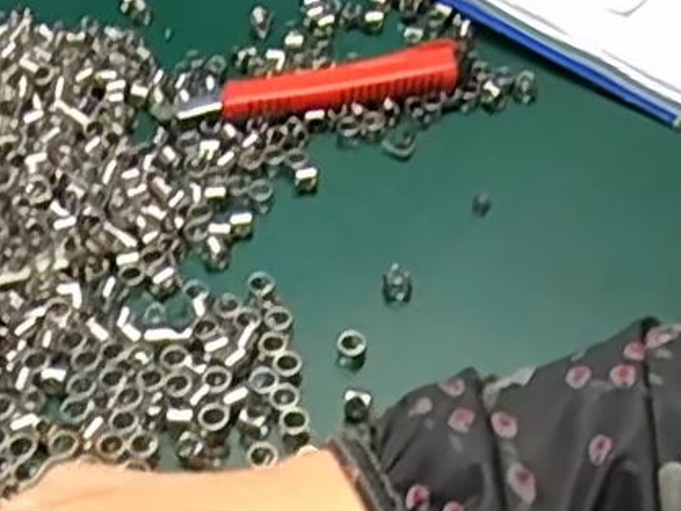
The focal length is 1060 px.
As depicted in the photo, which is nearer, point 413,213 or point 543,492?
point 543,492

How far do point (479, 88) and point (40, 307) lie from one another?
0.219m

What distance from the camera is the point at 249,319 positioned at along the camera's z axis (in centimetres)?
38.5

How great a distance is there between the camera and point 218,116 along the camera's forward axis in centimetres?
46.0

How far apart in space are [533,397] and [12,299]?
202mm

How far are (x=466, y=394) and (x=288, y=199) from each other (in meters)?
0.186

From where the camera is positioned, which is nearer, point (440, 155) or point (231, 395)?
point (231, 395)

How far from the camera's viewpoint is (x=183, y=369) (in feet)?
1.213

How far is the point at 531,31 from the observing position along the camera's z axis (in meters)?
0.501

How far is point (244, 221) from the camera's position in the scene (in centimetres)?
41.9

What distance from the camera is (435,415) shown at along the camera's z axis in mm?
271

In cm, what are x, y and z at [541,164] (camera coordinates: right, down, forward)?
(8.6, -3.9, 45.6)

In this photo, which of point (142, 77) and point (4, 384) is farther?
point (142, 77)

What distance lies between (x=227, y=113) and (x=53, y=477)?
22.2 centimetres

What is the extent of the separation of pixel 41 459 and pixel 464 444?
0.517ft

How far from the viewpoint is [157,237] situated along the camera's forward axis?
41.3 centimetres

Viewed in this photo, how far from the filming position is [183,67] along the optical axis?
0.492 metres

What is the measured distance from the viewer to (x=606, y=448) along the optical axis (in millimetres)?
262

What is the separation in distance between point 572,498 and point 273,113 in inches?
9.80

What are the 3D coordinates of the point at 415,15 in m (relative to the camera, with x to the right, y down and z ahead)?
(0.037, -0.119, 0.523)

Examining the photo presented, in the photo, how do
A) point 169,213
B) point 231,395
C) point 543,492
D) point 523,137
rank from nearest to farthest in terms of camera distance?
point 543,492 < point 231,395 < point 169,213 < point 523,137

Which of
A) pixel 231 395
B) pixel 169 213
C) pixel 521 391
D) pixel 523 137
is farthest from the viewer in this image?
pixel 523 137

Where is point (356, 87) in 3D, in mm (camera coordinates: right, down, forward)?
(7, -74, 466)
